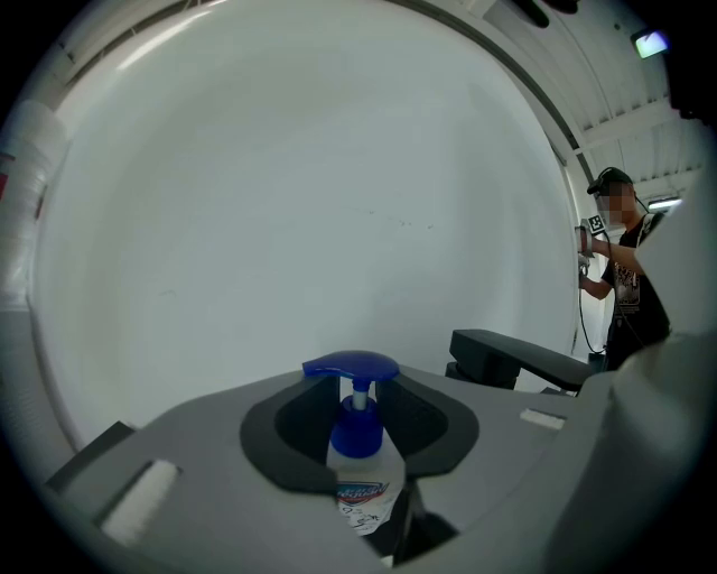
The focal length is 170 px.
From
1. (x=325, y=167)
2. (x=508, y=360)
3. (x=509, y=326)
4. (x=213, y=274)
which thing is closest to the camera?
(x=508, y=360)

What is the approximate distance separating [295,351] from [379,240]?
0.117 meters

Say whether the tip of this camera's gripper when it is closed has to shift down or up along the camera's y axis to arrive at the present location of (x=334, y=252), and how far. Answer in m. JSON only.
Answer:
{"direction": "up", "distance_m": 0.080}

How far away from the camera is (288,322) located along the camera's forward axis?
0.126 m

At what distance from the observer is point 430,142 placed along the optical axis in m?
0.163

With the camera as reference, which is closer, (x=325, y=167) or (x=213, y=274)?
(x=213, y=274)

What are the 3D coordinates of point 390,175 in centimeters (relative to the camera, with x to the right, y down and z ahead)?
(2.9, -10.9, 14.8)

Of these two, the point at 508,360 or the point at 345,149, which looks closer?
the point at 508,360

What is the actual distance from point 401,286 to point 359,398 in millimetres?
97

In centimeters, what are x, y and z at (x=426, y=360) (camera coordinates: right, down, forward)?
(6.7, 7.6, 15.7)

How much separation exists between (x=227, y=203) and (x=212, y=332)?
107 mm

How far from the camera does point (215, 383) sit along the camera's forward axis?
10.8 cm

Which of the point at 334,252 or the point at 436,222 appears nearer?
the point at 334,252

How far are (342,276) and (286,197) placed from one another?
0.081m

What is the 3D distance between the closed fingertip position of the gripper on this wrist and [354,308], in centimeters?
4.7

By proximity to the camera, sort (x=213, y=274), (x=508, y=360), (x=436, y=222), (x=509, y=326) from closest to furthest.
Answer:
(x=508, y=360) < (x=213, y=274) < (x=436, y=222) < (x=509, y=326)

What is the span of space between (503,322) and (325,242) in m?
0.251

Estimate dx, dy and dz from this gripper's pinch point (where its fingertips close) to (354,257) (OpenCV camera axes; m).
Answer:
(-0.013, -0.077, 0.029)

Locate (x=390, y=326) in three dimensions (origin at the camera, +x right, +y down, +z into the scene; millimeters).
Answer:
(27, 37, 147)

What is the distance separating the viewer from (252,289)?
0.119 metres

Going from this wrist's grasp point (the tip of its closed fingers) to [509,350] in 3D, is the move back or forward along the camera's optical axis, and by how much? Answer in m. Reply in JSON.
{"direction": "back", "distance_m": 0.031}

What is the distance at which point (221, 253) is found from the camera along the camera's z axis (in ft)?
0.366

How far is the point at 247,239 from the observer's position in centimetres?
11.7

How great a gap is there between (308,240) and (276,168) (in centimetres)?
7.4

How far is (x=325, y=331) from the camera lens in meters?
0.133

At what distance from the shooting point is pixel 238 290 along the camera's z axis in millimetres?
116

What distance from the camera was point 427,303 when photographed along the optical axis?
0.516ft
